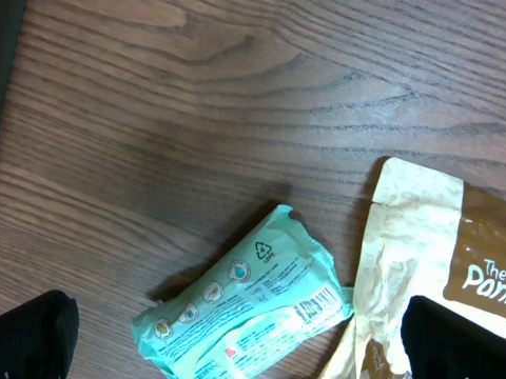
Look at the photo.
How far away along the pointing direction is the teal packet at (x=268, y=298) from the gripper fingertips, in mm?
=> The approach-axis offset between the TCP and the teal packet at (x=268, y=298) is 75 mm.
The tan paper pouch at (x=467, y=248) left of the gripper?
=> No.
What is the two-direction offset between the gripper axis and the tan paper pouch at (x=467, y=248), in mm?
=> To line the gripper up with the tan paper pouch at (x=467, y=248) in its own frame, it should move 118 mm right and 30 mm down.
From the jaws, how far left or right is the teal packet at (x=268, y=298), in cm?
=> The lateral move that lines the hand up with the teal packet at (x=268, y=298) is 1.9 cm right.
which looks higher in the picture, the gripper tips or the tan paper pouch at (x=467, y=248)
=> The tan paper pouch at (x=467, y=248) is higher in the picture.
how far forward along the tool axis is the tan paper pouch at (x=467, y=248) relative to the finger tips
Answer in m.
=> Along where the gripper points, the separation between its tips and the tan paper pouch at (x=467, y=248) is 0.070 m.
